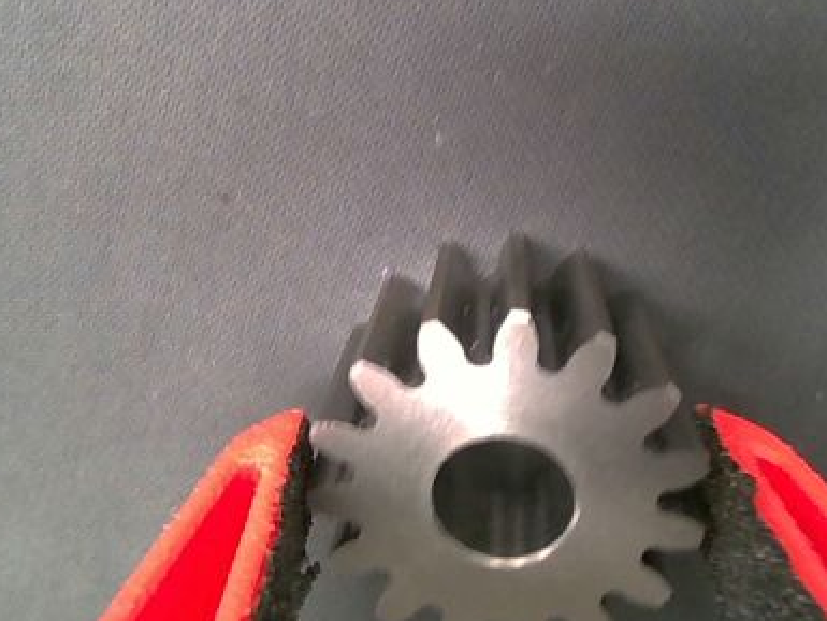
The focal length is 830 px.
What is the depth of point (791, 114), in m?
0.096
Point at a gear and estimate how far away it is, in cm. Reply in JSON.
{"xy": [495, 488], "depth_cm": 9.6}
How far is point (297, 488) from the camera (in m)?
0.083
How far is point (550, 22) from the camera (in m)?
0.096
